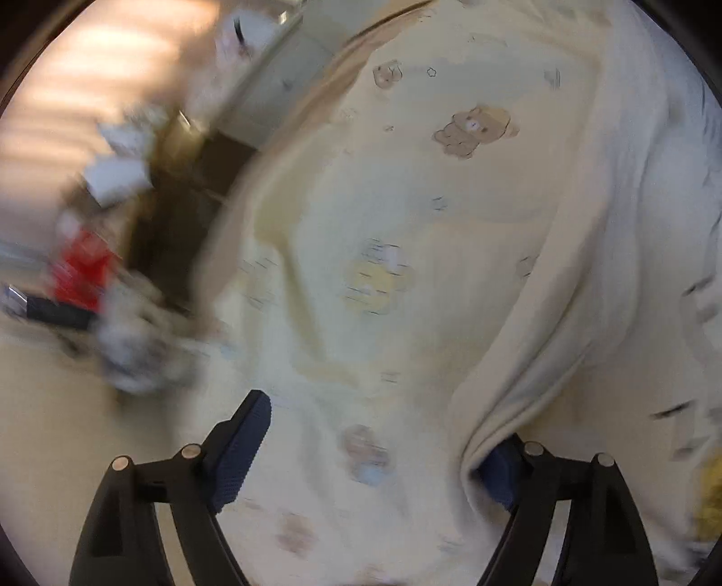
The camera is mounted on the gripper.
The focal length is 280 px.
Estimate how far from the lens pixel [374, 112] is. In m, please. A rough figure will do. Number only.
0.22
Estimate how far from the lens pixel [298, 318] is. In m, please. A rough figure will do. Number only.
0.22
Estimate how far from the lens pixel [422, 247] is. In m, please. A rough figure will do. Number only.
0.18
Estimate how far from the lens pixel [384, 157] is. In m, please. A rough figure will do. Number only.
0.20
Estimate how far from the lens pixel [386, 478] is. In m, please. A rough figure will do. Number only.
0.17
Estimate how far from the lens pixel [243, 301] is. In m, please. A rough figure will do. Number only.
0.25
